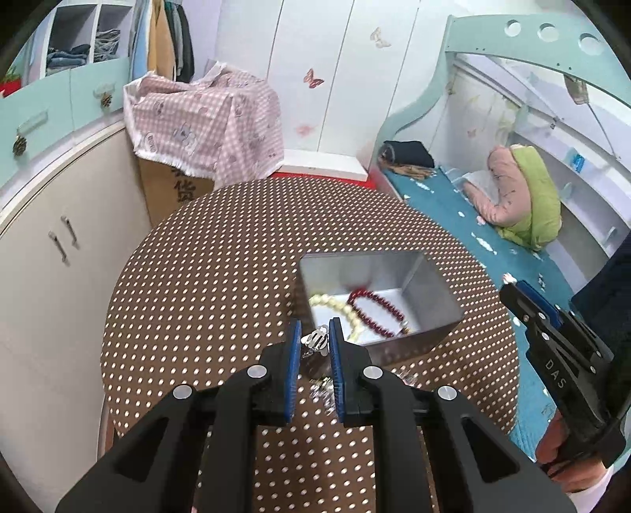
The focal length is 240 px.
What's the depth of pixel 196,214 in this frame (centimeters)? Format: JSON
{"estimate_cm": 35.0}
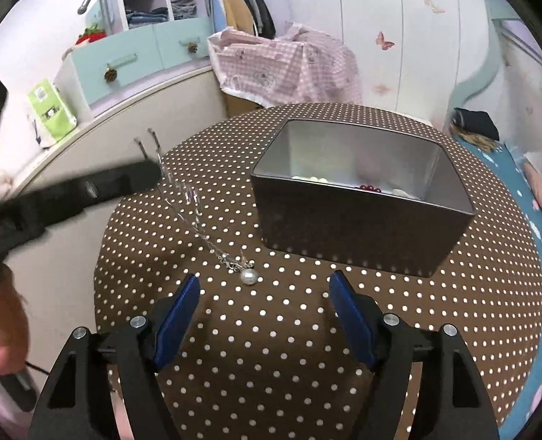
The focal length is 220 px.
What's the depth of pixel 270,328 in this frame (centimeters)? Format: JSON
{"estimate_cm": 12.9}
